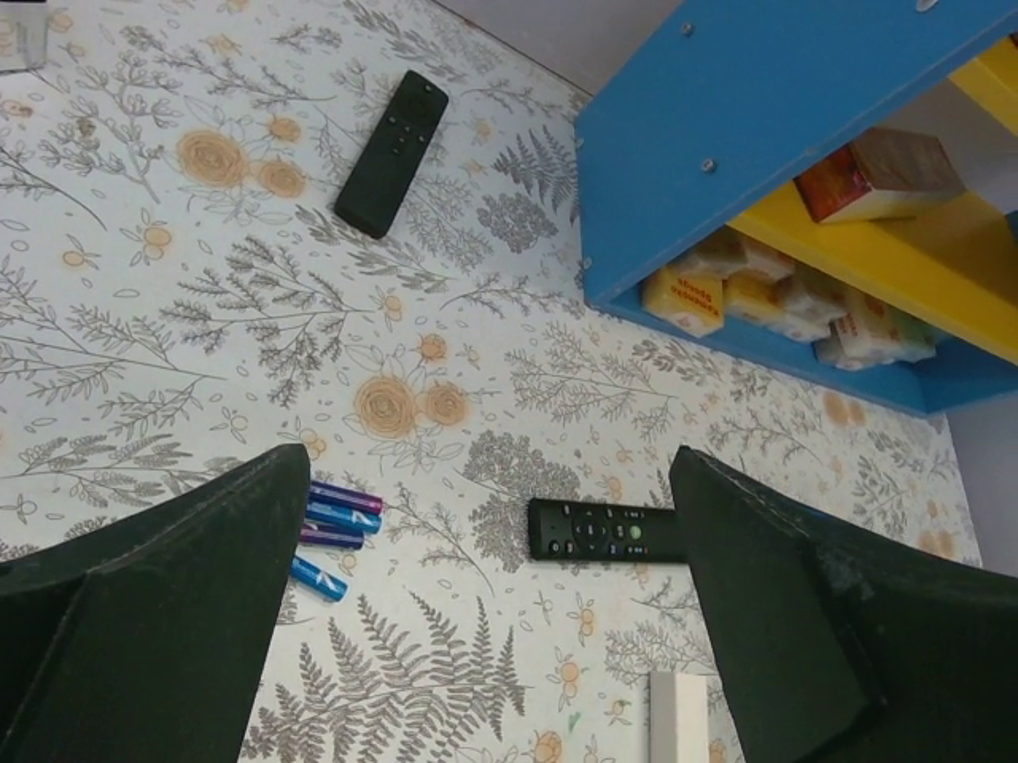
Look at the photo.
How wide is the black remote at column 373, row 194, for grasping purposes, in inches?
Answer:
1.5 inches
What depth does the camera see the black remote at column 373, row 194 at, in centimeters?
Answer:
41.1 centimeters
